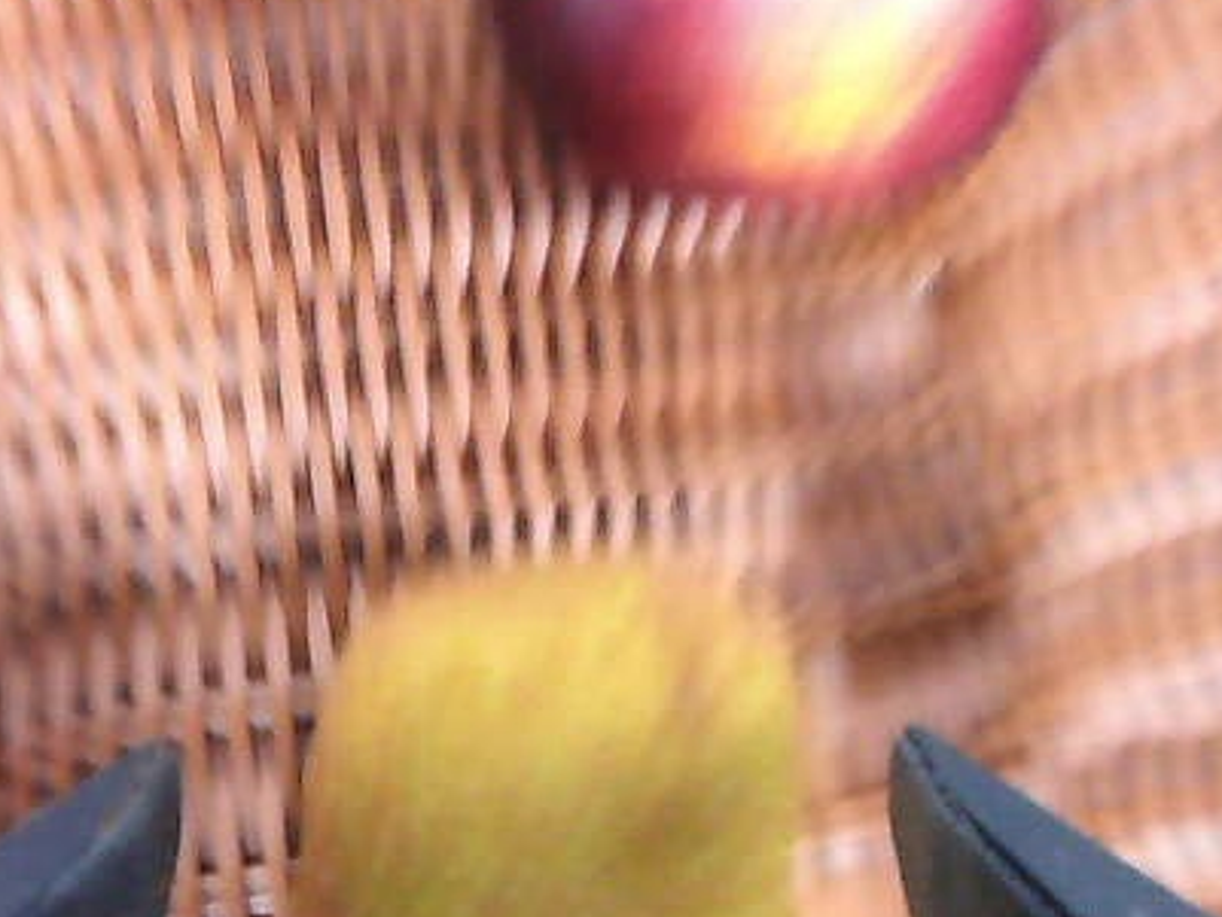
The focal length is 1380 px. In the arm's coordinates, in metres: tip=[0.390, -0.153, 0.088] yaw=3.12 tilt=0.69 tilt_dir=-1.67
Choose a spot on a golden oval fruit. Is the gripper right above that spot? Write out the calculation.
Golden oval fruit: pixel (550, 869)
Where the gripper would land: (549, 780)
Error right in the image ≈ 0.000 m
Error up in the image ≈ -0.008 m
Image right, in the arm's axes = (cos(yaw), sin(yaw)) = (cos(3.12), sin(3.12)) = (-1.000, 0.022)
Image up, in the arm's axes = (-sin(yaw), cos(yaw)) = (-0.022, -1.000)
Move = error right × image right + error up × image up = 0.000 × (-1.000, 0.022) + (-0.008) × (-0.022, -1.000) = (0.000, 0.008) m
Goal = tip + move = (0.390, -0.153) + (0.000, 0.008) = (0.390, -0.145) m
Distance to move = √(0.000² + 0.008²) = 0.008 m
Lined up (within 0.02 m)? 0.008 < 0.02, so yes
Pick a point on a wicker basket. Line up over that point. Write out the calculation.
Wicker basket: pixel (156, 385)
Where the gripper would land: (549, 780)
Error right in the image ≈ -0.048 m
Error up in the image ≈ 0.055 m
Image right, in the arm's axes = (cos(yaw), sin(yaw)) = (cos(3.12), sin(3.12)) = (-1.000, 0.022)
Image up, in the arm's axes = (-sin(yaw), cos(yaw)) = (-0.022, -1.000)
Move = error right × image right + error up × image up = -0.048 × (-1.000, 0.022) + 0.055 × (-0.022, -1.000) = (0.047, -0.056) m
Goal = tip + move = (0.390, -0.153) + (0.047, -0.056) = (0.437, -0.209) m
Distance to move = √(0.047² + (-0.056)²) = 0.073 m
Lined up before moving (within 0.02 m)? 0.073 ≥ 0.02, so no
